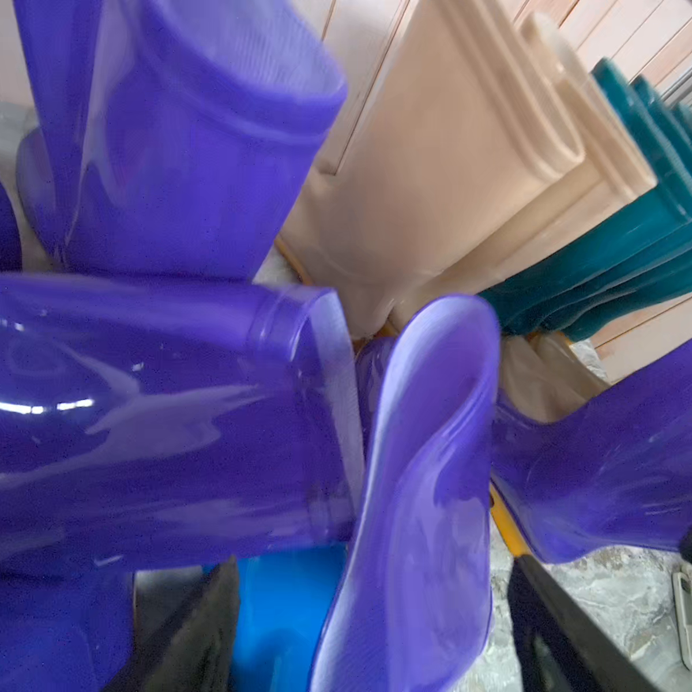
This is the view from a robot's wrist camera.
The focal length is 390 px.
How far left or right of the fingertips is the beige shaft at 467,140? A rough figure will do. -> The left-right offset of the beige shaft at 467,140 with respect to the end effector is 6 centimetres to the right.
How much reach is still needed along the approach axis to get level with the beige shaft at 467,140? A rough figure will do. -> Moving straight along its axis, the tool tip reaches the level of the beige shaft at 467,140 after 20 centimetres.
